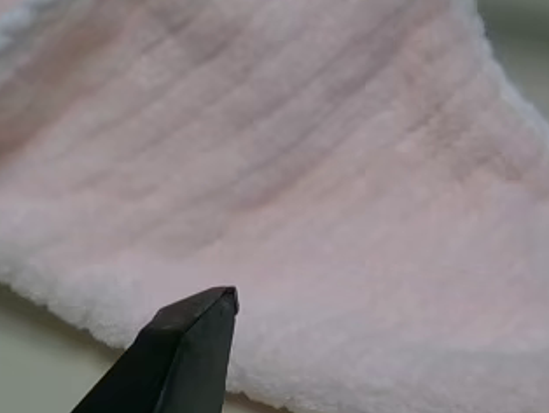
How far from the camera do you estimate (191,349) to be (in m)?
0.098

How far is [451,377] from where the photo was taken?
0.184m

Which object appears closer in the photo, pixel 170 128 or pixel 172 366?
pixel 172 366

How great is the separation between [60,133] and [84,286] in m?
0.050

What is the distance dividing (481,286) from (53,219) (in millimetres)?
137

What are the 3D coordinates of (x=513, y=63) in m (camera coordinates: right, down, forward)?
(0.129, -0.077, 0.363)

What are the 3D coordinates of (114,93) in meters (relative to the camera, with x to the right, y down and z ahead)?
(-0.050, -0.036, 0.231)

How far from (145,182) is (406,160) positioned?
0.092m

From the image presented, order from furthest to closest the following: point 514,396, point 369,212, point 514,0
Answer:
point 514,0 > point 369,212 > point 514,396

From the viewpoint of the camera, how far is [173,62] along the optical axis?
23.2 cm

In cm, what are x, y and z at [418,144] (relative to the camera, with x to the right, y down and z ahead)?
(5.3, -2.3, 25.1)

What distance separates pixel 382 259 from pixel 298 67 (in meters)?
0.071

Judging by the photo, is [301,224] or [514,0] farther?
[514,0]

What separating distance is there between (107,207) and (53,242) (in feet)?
0.066

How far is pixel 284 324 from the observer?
202 mm

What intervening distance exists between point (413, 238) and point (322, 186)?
37mm

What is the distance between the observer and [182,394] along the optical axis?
9.2 cm

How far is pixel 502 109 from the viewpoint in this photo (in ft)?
0.812

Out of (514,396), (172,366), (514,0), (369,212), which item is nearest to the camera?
(172,366)

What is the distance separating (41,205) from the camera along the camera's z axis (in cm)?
22.5

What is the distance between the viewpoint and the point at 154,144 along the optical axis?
0.768 ft

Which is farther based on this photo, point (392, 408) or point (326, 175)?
point (326, 175)

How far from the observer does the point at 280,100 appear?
0.239m
